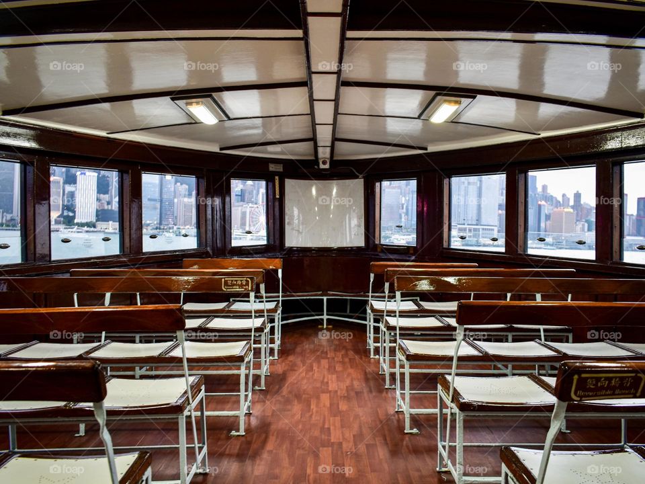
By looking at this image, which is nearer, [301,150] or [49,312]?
[49,312]

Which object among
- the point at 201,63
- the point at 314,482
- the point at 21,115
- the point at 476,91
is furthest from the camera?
the point at 21,115

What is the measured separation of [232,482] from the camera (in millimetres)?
2053

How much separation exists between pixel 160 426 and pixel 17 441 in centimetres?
84

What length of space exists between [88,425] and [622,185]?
4.83 meters

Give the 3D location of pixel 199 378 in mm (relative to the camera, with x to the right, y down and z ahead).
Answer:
(-644, 714, 2045)

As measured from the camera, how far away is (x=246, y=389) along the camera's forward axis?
10.7 feet

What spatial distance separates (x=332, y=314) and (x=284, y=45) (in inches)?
165

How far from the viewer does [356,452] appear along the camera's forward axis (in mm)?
2316

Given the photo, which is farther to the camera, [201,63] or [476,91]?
[476,91]

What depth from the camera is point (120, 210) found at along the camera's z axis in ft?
14.6

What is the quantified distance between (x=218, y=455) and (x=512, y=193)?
4.00m

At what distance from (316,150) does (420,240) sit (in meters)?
1.85

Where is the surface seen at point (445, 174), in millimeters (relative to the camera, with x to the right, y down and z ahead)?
(1600, -876, 5082)

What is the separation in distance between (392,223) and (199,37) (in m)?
4.10

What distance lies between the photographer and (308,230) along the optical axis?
5.82 metres

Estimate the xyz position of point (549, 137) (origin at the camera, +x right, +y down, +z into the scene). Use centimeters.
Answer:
(235, -108, 407)

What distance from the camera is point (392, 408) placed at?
2916 mm

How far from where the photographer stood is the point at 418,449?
2.37 meters

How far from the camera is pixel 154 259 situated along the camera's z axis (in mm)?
4562

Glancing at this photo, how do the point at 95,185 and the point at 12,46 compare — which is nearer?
the point at 12,46

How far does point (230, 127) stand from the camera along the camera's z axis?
4105 mm

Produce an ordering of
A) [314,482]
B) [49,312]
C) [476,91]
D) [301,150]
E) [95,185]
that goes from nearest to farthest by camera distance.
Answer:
[49,312], [314,482], [476,91], [95,185], [301,150]
